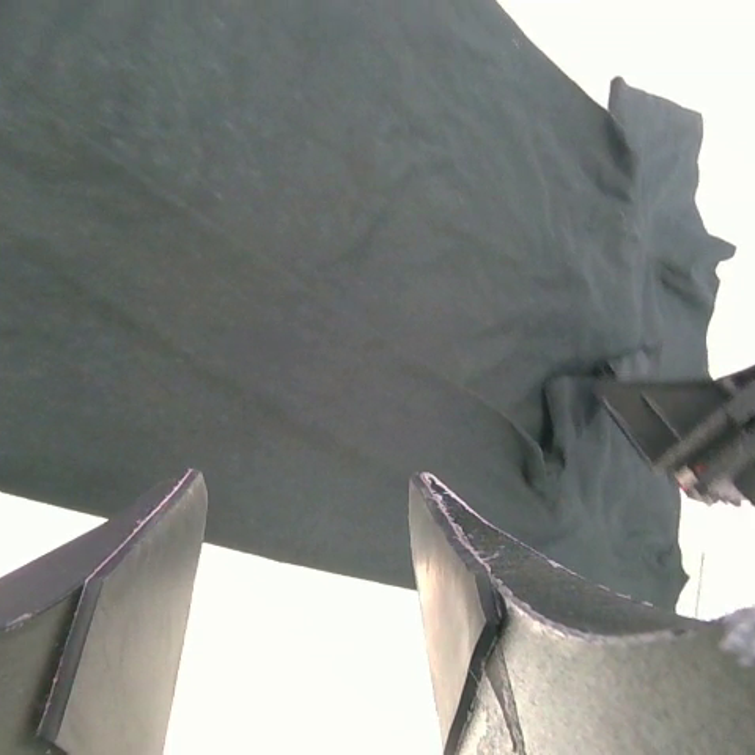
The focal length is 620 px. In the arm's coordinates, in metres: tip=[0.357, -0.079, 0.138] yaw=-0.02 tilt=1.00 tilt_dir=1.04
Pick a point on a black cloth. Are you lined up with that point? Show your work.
Black cloth: pixel (313, 252)
Going straight down, the gripper lands at: (125, 438)
Offset right in the image: about 0.094 m
Offset up in the image: about 0.087 m
Image right, in the arm's axes = (cos(yaw), sin(yaw)) = (cos(-0.02), sin(-0.02)) = (1.000, -0.020)
Image up, in the arm's axes = (-sin(yaw), cos(yaw)) = (0.020, 1.000)
Move = offset right * image right + offset up * image up = 0.094 * (1.000, -0.020) + 0.087 * (0.020, 1.000) = (0.096, 0.085) m
Goal = tip + move = (0.357, -0.079) + (0.096, 0.085) = (0.453, 0.006) m
Length of the move = sqrt(0.096^2 + 0.085^2) = 0.128 m
Lined up (within 0.02 m)? 0.128 >= 0.02, so no
